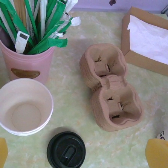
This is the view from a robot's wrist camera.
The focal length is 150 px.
> Tell me whether the jaws would still fall short of the loose lid at pixel (66,152) once pushed 30cm along their axis. Write 1 for yes and 0 for no.
0
> What direction, left or right, puts the gripper in line with the loose lid at pixel (66,152)? Reply in plain English.
Left!
> Forward distance along the gripper's axis, fingertips to the pink cup at pixel (26,56)? (in cm) Reply in plain English.
17.2cm.
> If we only count the gripper's forward direction, how far is the open cup at pixel (23,111) from the fingertips? (in cm) Reply in plain English.
About 19.1cm along the axis.
> Would the gripper have to move left or right to meet the open cup at pixel (23,111)? Reply in plain English.
The answer is left.
> Tell me the sideways distance I'd have to cover to line up with the pink cup at pixel (26,56). (in cm) Reply in plain English.
Looks like 8.5cm left.
